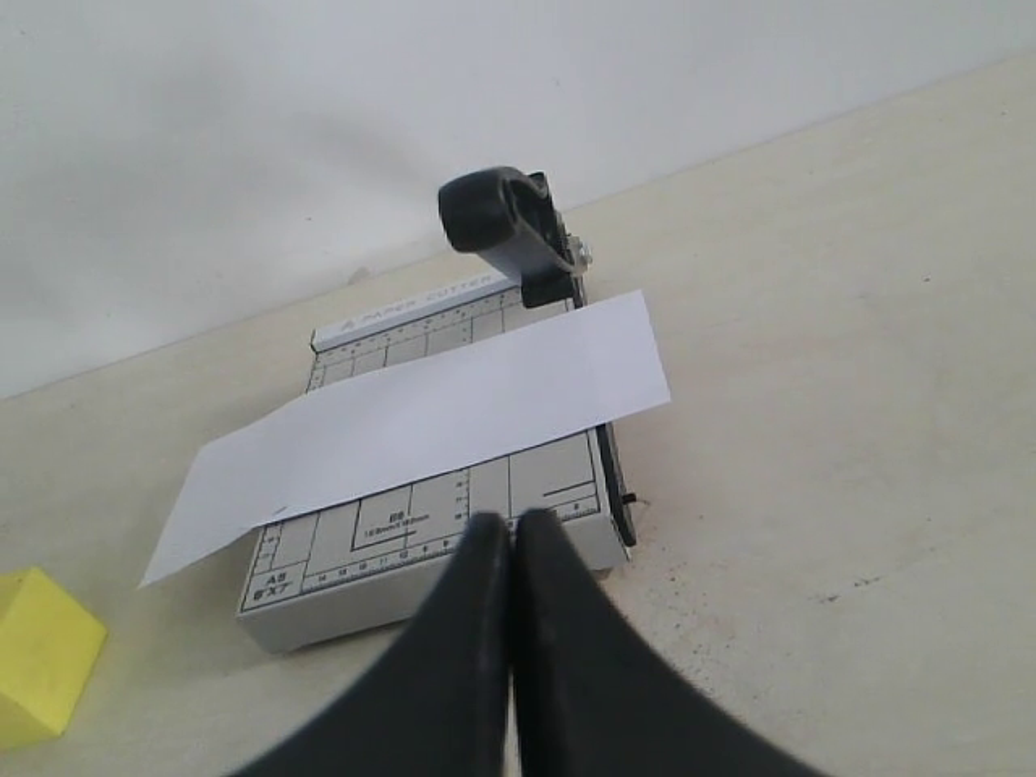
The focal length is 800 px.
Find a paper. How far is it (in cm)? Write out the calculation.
Location: (520, 389)
Edges: (173, 507), (652, 339)
Span in pixels = √((652 - 173)² + (507 - 339)²) = 508 px
Real span ≈ 28.2 cm
Distance from the camera = focal length · real span / span in pixels = 800 · 28.2 / 508 = 44.4 cm
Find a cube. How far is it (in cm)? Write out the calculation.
Location: (52, 640)
Edges: (53, 581), (53, 735)
Span in pixels = 735 - 581 = 154 px
Real span ≈ 7.3 cm
Distance from the camera = focal length · real span / span in pixels = 800 · 7.3 / 154 = 37.9 cm
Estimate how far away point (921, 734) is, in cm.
26.0
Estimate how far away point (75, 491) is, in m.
0.570
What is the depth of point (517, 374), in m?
0.423
